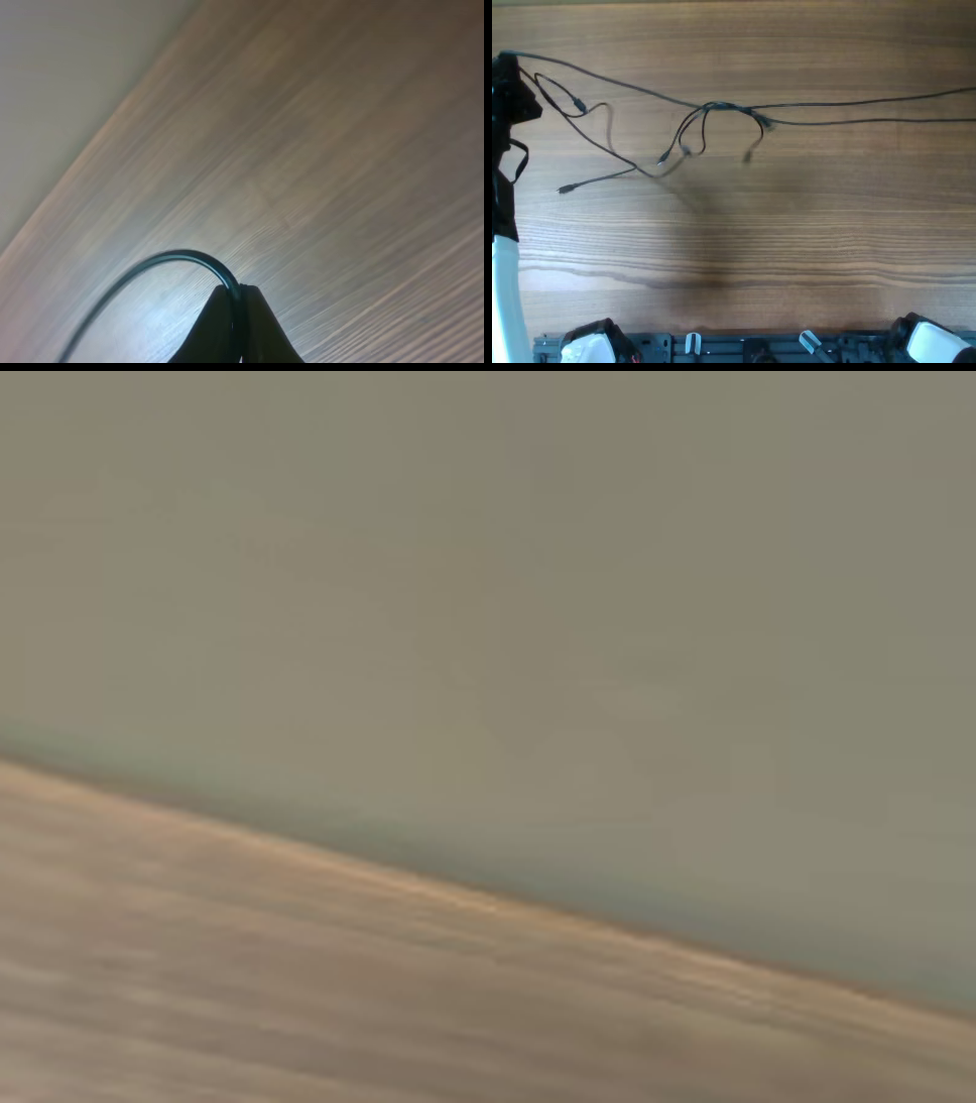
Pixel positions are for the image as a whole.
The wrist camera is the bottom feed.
Could you estimate how far point column 262, row 603 is from the camera? Answer: 0.563 meters
Could you estimate how far the pale wall at column 816, row 438 is from the camera? Answer: 0.502 meters
Could you estimate how far point column 531, row 933 is from the camera? Answer: 0.629 meters
Could you estimate how far point column 856, row 865 is from the camera? Answer: 0.625 meters
Could you estimate how far point column 66, row 466 is from the camera? Answer: 0.530 meters
Could you estimate how far point column 473, row 565 is from the camera? Answer: 0.544 meters
Work out how far point column 923, row 673 is from the camera's viewpoint. Answer: 0.560 meters
